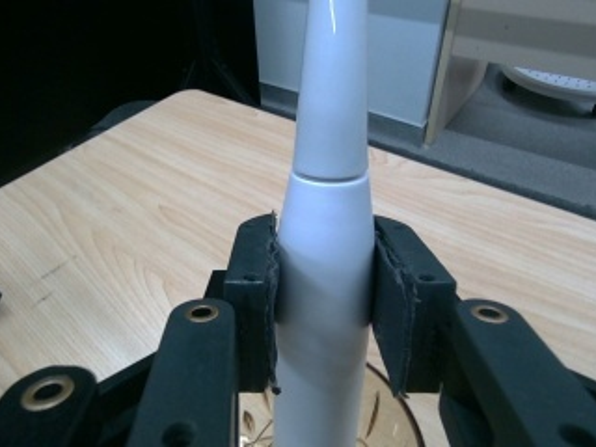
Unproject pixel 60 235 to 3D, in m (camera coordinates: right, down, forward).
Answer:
(-0.203, 0.010, 0.339)

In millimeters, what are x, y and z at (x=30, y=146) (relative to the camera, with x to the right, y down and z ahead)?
(-857, -248, 1265)

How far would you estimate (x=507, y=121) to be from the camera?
1.527 metres

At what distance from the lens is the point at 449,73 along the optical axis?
1.303 m

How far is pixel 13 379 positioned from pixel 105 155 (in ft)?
0.802

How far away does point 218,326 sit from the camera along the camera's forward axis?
0.217ft

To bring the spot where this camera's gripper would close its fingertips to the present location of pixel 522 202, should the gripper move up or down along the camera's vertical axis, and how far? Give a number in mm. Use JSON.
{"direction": "up", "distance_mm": 24}

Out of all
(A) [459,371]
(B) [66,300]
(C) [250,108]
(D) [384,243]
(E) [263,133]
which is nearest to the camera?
(A) [459,371]

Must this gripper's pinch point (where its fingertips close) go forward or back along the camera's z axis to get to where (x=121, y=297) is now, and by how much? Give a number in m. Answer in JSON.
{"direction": "forward", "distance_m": 0.177}

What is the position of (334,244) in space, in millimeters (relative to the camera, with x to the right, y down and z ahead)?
(8, 5, 86)

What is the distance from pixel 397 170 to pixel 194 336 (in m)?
0.343

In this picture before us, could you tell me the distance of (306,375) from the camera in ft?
0.314

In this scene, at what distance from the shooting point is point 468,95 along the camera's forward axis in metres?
1.634

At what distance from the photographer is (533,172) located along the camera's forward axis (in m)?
1.314

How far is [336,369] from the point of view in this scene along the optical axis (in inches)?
3.76

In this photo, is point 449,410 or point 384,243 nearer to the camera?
point 449,410

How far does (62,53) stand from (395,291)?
1468 mm

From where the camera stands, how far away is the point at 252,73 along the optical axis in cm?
146.0

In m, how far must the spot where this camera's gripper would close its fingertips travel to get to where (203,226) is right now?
0.241

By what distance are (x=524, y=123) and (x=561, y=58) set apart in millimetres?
460

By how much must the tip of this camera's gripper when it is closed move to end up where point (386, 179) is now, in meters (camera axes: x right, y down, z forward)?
(0.075, -0.046, 0.260)

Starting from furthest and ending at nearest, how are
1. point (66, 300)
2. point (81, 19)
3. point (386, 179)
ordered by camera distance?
point (81, 19) > point (386, 179) > point (66, 300)

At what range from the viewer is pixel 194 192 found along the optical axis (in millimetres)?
371

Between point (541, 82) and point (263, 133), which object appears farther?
point (541, 82)

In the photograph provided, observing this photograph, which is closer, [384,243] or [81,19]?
[384,243]

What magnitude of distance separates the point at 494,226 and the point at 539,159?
1236 mm

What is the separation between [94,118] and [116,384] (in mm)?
1564
